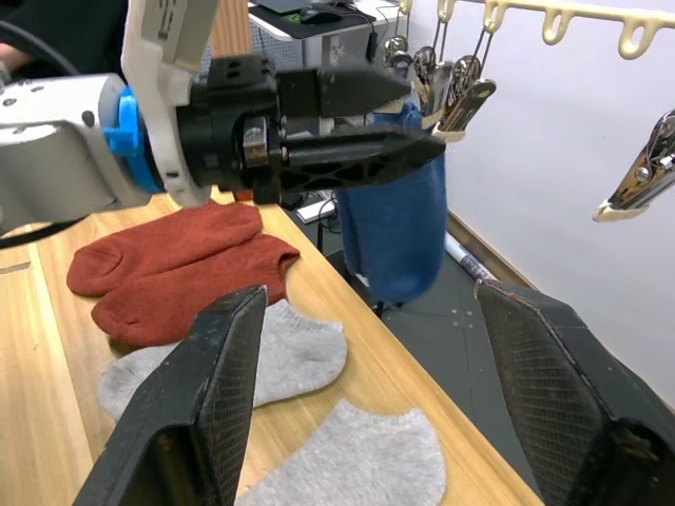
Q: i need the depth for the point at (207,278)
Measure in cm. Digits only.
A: 38.0
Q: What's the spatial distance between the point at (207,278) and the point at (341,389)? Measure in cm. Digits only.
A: 16.0
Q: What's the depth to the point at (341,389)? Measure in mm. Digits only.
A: 318
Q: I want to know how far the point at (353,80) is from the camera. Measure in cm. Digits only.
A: 20.6
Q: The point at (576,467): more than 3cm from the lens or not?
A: Yes.
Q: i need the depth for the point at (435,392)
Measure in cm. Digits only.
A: 32.0
